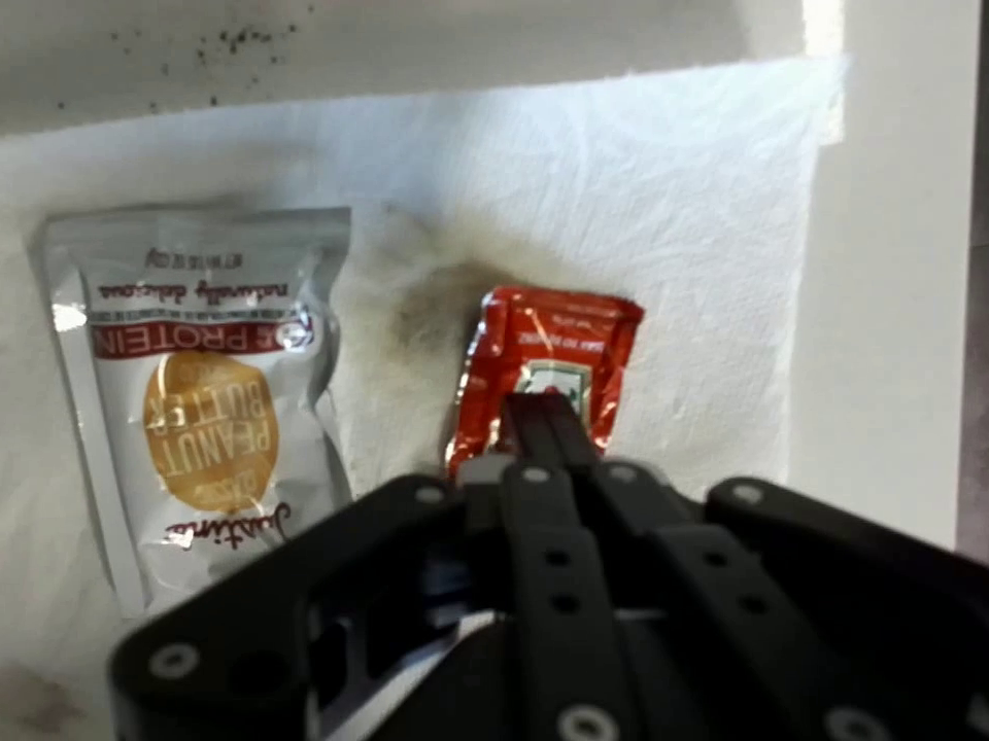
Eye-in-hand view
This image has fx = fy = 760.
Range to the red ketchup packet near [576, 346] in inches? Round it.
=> 7
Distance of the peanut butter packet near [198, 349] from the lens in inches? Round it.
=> 7
